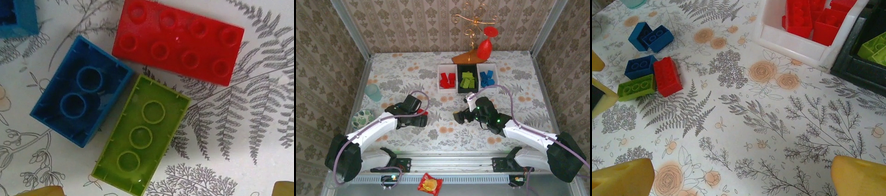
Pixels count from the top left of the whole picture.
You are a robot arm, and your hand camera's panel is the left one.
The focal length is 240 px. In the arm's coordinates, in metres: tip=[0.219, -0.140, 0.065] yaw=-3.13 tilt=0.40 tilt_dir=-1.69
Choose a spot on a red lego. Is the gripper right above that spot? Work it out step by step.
Red lego: at (176, 47)
Where the gripper would land: (163, 165)
Offset right in the image ~ 0.007 m
Offset up in the image ~ 0.064 m
Image right, in the arm's axes = (cos(yaw), sin(yaw)) = (cos(-3.13), sin(-3.13)) = (-1.000, -0.012)
Image up, in the arm's axes = (-sin(yaw), cos(yaw)) = (0.012, -1.000)
Move = offset right * image right + offset up * image up = 0.007 * (-1.000, -0.012) + 0.064 * (0.012, -1.000) = (-0.006, -0.064) m
Target = tip + move = (0.219, -0.140) + (-0.006, -0.064) = (0.213, -0.204) m
Distance to move = sqrt((-0.006)**2 + (-0.064)**2) = 0.064 m
Lined up (within 0.02 m)? 0.064 >= 0.02, so no
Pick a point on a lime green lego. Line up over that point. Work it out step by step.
Lime green lego: at (141, 133)
Where the gripper would land: (163, 165)
Offset right in the image ~ -0.013 m
Offset up in the image ~ 0.019 m
Image right, in the arm's axes = (cos(yaw), sin(yaw)) = (cos(-3.13), sin(-3.13)) = (-1.000, -0.012)
Image up, in the arm's axes = (-sin(yaw), cos(yaw)) = (0.012, -1.000)
Move = offset right * image right + offset up * image up = -0.013 * (-1.000, -0.012) + 0.019 * (0.012, -1.000) = (0.013, -0.019) m
Target = tip + move = (0.219, -0.140) + (0.013, -0.019) = (0.232, -0.159) m
Distance to move = sqrt(0.013**2 + (-0.019)**2) = 0.023 m
Lined up to begin with (within 0.02 m)? 0.023 >= 0.02, so no
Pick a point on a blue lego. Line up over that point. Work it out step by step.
Blue lego: at (81, 98)
Where the gripper would land: (163, 165)
Offset right in the image ~ -0.044 m
Offset up in the image ~ 0.039 m
Image right, in the arm's axes = (cos(yaw), sin(yaw)) = (cos(-3.13), sin(-3.13)) = (-1.000, -0.012)
Image up, in the arm's axes = (-sin(yaw), cos(yaw)) = (0.012, -1.000)
Move = offset right * image right + offset up * image up = -0.044 * (-1.000, -0.012) + 0.039 * (0.012, -1.000) = (0.044, -0.038) m
Target = tip + move = (0.219, -0.140) + (0.044, -0.038) = (0.263, -0.178) m
Distance to move = sqrt(0.044**2 + (-0.038)**2) = 0.058 m
Lined up to begin with (within 0.02 m)? 0.058 >= 0.02, so no
